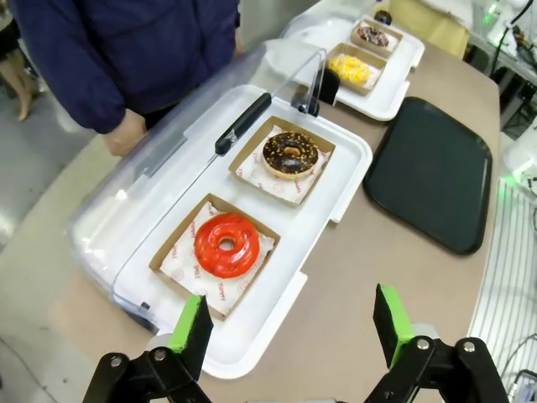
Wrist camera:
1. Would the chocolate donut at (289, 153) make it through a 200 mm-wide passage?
Yep
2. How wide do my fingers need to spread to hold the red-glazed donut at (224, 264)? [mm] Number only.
90
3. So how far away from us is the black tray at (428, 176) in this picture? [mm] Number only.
541
